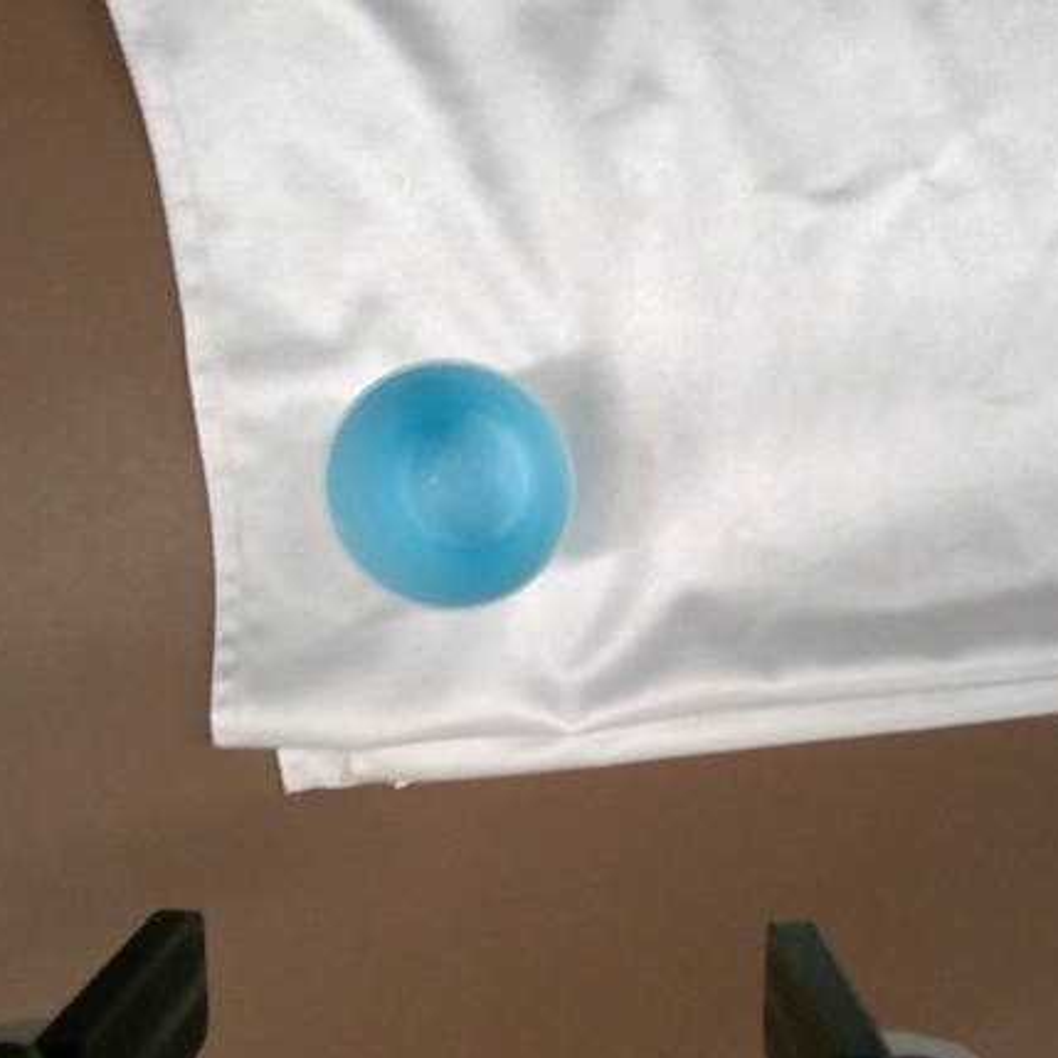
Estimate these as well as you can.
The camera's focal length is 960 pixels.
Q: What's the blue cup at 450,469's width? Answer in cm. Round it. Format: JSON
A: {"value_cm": 8}
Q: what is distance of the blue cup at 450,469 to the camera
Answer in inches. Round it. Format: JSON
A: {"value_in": 12}
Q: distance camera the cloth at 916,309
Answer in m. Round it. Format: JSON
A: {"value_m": 0.36}
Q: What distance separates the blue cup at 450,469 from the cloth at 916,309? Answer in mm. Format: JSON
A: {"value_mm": 197}
